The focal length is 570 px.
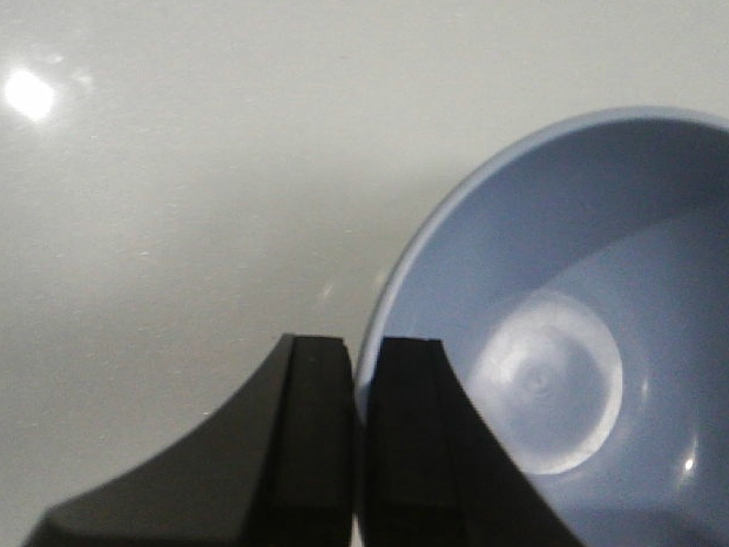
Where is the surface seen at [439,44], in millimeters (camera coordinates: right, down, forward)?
(35, -108, 267)

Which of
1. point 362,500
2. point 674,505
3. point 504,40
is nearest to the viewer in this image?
point 362,500

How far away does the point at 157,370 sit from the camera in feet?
0.80

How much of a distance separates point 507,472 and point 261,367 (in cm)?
4.5

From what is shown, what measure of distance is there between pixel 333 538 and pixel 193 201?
0.20 m

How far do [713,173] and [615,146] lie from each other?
2.8 centimetres

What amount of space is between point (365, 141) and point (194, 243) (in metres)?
0.09

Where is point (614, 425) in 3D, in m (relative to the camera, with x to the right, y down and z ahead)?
(0.073, 0.044, 0.172)

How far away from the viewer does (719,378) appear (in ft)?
0.54

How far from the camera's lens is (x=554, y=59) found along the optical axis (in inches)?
10.80

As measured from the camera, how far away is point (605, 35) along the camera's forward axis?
278 mm

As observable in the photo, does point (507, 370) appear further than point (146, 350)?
No

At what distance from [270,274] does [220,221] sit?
0.03 meters

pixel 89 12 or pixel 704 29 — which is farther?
pixel 704 29

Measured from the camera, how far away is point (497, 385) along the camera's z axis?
0.17 metres

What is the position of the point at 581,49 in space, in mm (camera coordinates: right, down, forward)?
(105, -108, 276)

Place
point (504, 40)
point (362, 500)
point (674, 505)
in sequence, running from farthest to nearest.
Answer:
point (504, 40), point (674, 505), point (362, 500)

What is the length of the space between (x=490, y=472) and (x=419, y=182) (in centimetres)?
19.5

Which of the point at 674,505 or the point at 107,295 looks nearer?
the point at 674,505

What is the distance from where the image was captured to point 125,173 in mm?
246

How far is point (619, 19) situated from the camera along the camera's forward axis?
0.28m

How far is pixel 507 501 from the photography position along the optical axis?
7.4 cm

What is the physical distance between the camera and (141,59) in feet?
0.82
